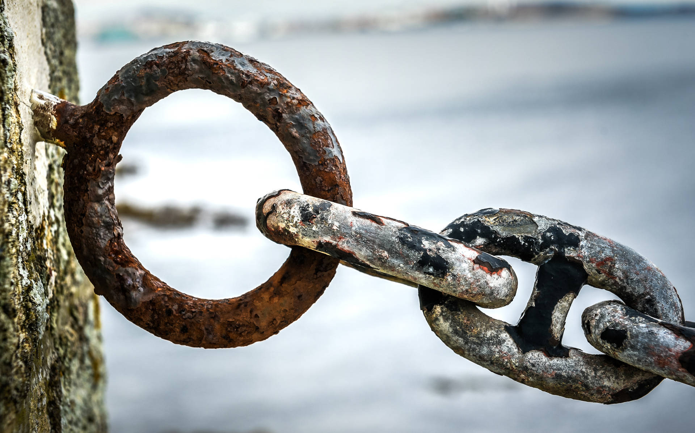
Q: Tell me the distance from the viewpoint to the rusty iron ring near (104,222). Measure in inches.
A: 18.7
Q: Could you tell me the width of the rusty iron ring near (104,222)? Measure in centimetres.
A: 19.1
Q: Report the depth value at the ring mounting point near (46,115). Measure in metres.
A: 0.475
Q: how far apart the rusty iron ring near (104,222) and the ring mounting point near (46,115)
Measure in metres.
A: 0.078
